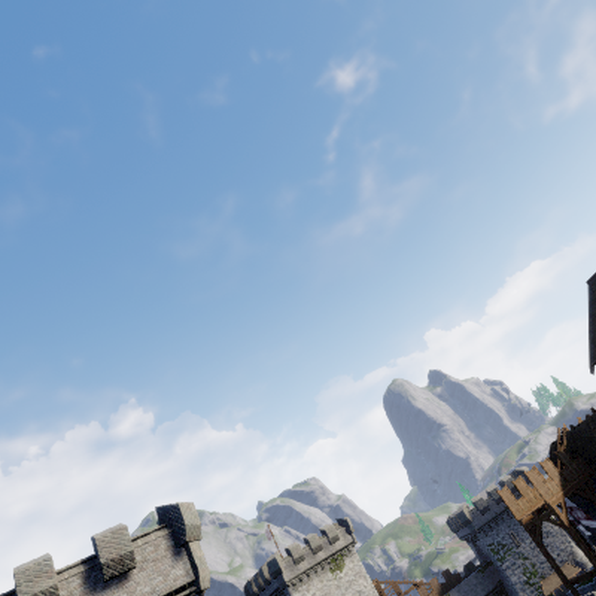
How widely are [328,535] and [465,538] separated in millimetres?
23131

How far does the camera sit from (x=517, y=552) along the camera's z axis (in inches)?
2365

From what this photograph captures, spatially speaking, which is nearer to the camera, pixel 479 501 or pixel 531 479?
pixel 531 479

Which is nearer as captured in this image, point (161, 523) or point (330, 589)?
point (161, 523)

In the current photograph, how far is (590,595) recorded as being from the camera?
570 inches

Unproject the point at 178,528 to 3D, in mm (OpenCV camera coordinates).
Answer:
(-5549, 10925, 23765)

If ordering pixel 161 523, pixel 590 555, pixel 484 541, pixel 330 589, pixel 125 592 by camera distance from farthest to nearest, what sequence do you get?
pixel 484 541
pixel 330 589
pixel 590 555
pixel 161 523
pixel 125 592

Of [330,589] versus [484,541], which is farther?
[484,541]

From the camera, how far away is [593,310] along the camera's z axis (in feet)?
121

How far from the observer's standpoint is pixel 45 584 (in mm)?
20702

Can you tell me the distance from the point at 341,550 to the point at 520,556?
76.1 feet

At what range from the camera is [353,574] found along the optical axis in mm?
57226

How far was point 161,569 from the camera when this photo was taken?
22695 mm

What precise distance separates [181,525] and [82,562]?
13.8 ft

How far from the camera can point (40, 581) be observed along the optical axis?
20.7 meters

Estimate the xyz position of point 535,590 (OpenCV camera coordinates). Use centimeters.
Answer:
(2955, 3591, 5784)

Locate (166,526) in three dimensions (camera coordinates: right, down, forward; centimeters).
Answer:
(-617, 1094, 2401)

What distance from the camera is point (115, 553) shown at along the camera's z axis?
72.6ft

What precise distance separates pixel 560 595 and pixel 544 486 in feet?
128

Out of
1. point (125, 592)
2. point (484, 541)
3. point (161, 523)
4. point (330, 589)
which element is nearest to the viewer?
point (125, 592)

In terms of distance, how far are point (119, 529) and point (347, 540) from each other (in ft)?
143

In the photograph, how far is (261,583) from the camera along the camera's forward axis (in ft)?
189

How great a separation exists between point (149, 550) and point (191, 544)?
6.08ft
